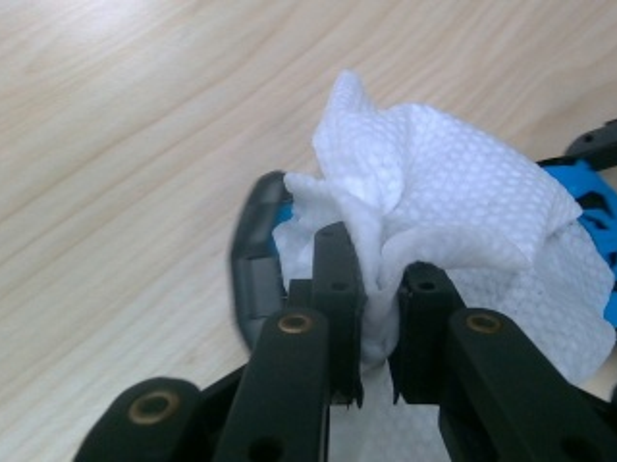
Query: What distance is pixel <610, 47> from the camera at?
Result: About 20 cm.
Query: Is pixel <513, 83> or is pixel <132, 345> the farther one from the camera?
Result: Pixel <513, 83>.
Query: how far away is pixel <201, 25> from the camera in this shot
Result: About 19 cm.
Query: what is distance of pixel <234, 193> to the camera
Result: About 16 cm.
Query: Report the depth value at pixel <56, 83>.
Result: About 17 cm.
Query: How far away from the viewer does pixel <114, 247> sit?
Result: About 15 cm.
